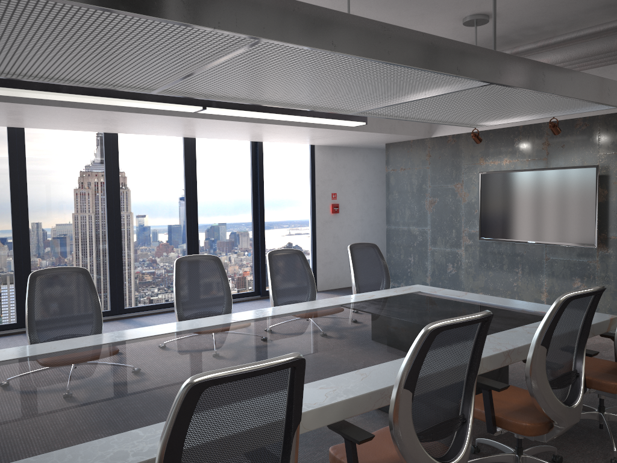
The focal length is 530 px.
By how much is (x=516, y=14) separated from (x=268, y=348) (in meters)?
4.08

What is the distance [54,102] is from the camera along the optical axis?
5.10 meters

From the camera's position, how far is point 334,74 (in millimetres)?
3012

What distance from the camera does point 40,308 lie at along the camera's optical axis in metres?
3.58

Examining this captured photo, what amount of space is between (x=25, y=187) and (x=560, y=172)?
6625 millimetres

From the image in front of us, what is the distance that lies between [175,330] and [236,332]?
1.41ft

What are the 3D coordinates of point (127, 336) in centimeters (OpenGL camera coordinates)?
(-117, -68, -344)

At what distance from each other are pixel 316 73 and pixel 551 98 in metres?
1.94

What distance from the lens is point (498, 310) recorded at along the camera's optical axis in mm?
4057

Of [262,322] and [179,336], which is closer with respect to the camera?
[179,336]

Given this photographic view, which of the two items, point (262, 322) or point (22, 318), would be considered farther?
point (22, 318)

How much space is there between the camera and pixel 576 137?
644 centimetres

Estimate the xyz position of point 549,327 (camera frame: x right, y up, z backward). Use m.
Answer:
(1.16, -0.46, -2.57)

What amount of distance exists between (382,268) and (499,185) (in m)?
2.71

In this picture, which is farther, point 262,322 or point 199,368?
point 262,322

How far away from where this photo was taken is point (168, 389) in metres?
2.48

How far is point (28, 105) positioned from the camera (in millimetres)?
5010

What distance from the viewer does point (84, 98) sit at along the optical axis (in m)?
4.28

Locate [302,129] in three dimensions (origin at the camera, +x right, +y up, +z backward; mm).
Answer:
(-83, 1347, -7048)

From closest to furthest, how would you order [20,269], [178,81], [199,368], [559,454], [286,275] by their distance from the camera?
1. [199,368]
2. [178,81]
3. [559,454]
4. [286,275]
5. [20,269]

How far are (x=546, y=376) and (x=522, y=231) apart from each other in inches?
183

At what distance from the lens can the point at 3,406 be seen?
2295mm

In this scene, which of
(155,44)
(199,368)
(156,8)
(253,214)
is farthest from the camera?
(253,214)
